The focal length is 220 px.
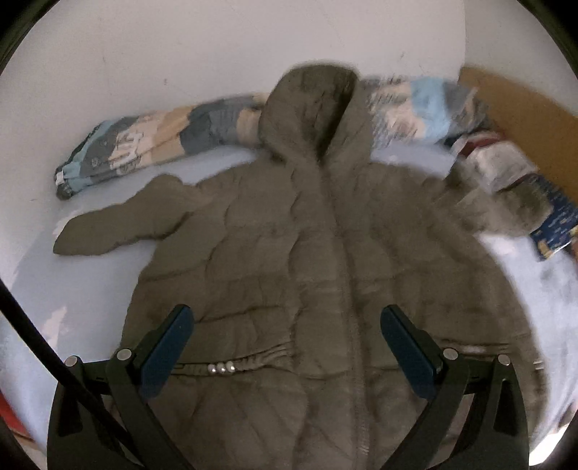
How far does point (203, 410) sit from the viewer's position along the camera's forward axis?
139 mm

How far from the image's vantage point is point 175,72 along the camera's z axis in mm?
722

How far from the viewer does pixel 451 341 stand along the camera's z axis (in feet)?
0.509

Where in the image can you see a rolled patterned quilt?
(152, 145)

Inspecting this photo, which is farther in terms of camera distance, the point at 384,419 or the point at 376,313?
the point at 376,313

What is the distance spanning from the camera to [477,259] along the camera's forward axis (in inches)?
8.62

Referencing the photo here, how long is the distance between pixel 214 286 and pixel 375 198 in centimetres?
27.5

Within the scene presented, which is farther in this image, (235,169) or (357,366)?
(235,169)

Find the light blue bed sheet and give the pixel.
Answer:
(72, 289)

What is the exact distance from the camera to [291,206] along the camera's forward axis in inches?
12.66

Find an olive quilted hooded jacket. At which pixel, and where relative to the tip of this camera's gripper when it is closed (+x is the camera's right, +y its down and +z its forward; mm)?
[318, 275], offset (32, 0, 97)

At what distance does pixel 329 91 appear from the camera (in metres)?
0.458

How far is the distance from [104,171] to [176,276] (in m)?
0.629

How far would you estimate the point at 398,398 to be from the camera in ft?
0.430

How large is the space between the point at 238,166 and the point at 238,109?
0.230 m

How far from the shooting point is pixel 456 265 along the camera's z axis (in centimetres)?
21.9

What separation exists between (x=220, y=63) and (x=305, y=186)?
0.869m

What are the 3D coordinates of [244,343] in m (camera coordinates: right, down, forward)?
(-0.038, 0.088, 0.177)

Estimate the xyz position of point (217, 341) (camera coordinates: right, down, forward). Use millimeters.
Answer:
(-64, 90, 180)

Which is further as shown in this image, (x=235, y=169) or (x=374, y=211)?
(x=235, y=169)
